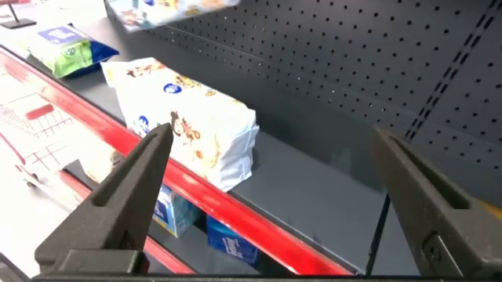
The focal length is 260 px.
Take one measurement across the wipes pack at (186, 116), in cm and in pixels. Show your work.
Real span ≈ 26.3 cm
Edge pixels: (104, 62), (252, 159)
Span in the image = √((252 - 104)² + (159 - 62)²) = 177 px
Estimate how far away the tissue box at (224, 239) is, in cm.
66.1
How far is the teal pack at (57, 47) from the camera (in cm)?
54.2
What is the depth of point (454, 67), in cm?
38.0
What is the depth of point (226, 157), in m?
0.297
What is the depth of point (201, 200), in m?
0.363
